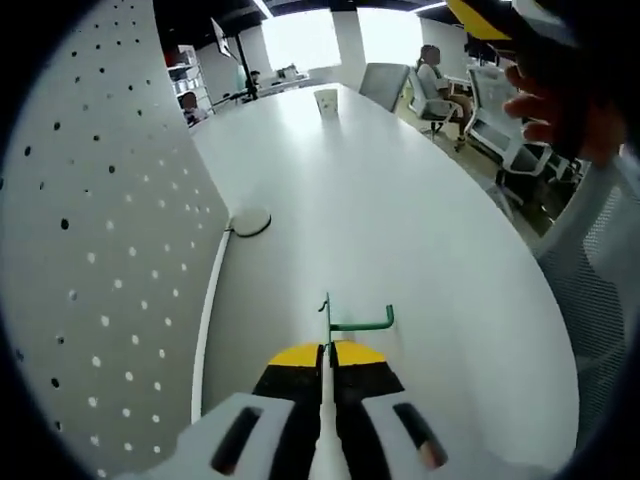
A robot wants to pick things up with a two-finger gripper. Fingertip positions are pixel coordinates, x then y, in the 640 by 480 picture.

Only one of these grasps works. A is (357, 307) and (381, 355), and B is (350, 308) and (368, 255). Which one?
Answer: A

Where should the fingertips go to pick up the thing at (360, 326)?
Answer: [[359, 312], [377, 351]]

